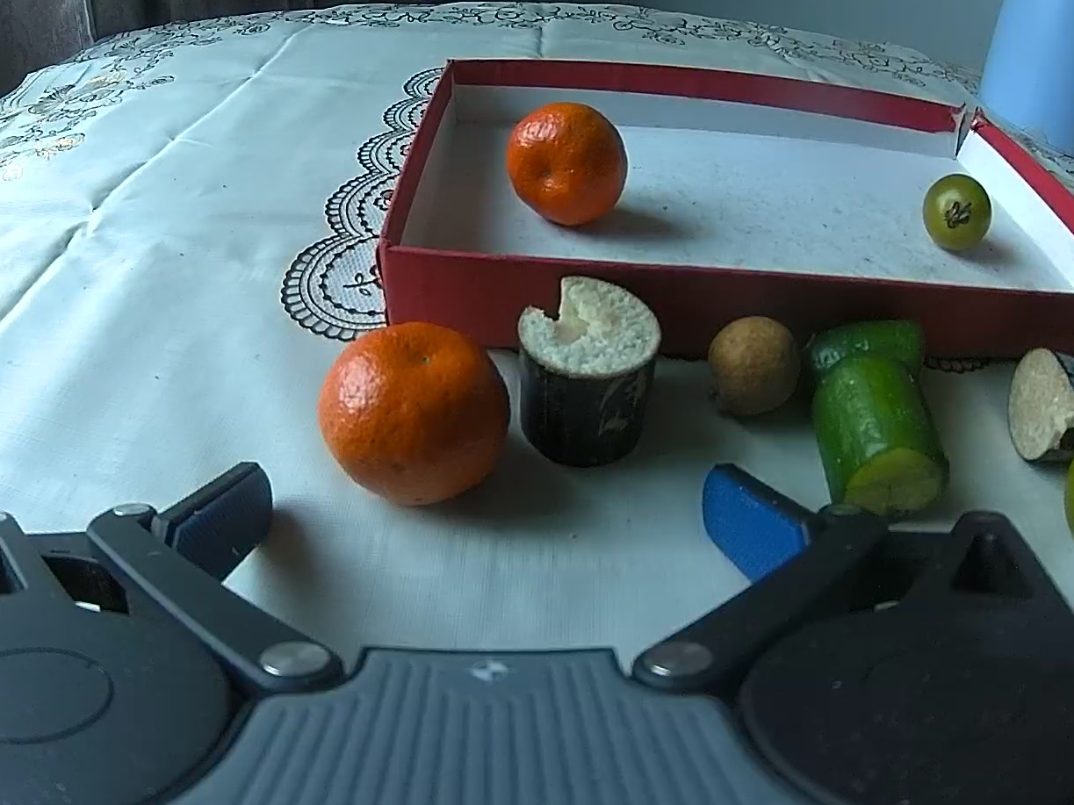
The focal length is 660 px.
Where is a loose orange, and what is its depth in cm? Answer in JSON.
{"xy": [414, 409], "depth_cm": 13.5}
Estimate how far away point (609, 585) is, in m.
0.133
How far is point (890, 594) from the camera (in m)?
0.082
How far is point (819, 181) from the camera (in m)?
0.285
